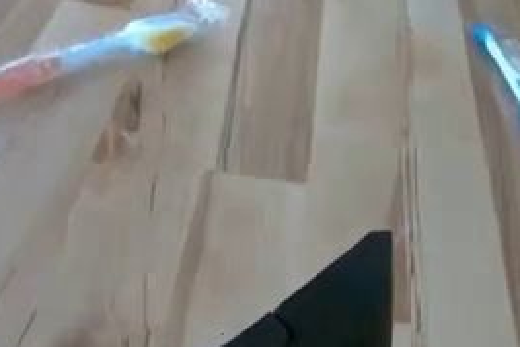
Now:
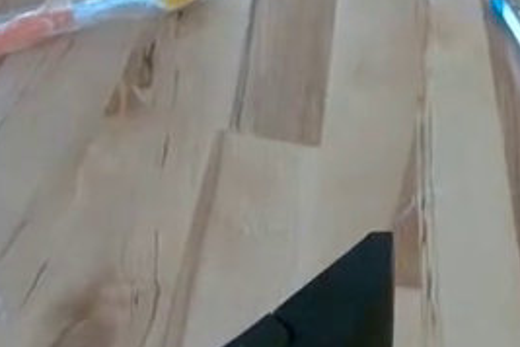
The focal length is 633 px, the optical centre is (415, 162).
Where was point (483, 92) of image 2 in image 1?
[468, 122]
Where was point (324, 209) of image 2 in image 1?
[312, 246]
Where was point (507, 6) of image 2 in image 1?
[489, 36]
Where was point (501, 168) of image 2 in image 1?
[487, 198]
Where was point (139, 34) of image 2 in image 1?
[126, 77]
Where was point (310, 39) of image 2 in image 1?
[295, 76]
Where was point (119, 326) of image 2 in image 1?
out of view
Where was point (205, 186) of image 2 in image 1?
[193, 227]
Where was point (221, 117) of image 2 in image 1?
[208, 158]
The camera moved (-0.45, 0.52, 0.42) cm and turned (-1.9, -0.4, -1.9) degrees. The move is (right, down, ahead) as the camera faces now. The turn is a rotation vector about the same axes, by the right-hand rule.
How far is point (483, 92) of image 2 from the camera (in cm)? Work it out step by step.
In image 1: (468, 122)
Lens distortion: small
Corrected for the turn = (468, 122) rotated by (1.9, 0.4, 1.9) degrees = (474, 103)
Parallax in y = 103 − 92 = 11 px
Pixels from centre = 103 − 162 = -59 px
Depth = (focal length × move down − pixels from centre × move ahead) / parallax = (633 × 0.52 − (-59) × 0.42) / 11 = (329.16 − (-24.78)) / 11 = 353.94 / 11 = 32.2 cm
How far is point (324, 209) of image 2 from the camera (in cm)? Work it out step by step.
In image 1: (312, 246)
Lens distortion: small
Corrected for the turn = (312, 246) rotated by (1.9, 0.4, 1.9) degrees = (315, 221)
Parallax in y = 221 − 209 = 12 px
Pixels from centre = 221 − 162 = 59 px
Depth = (focal length × move down − pixels from centre × move ahead) / parallax = (633 × 0.52 − 59 × 0.42) / 12 = (329.16 − 24.78) / 12 = 304.38 / 12 = 25.4 cm
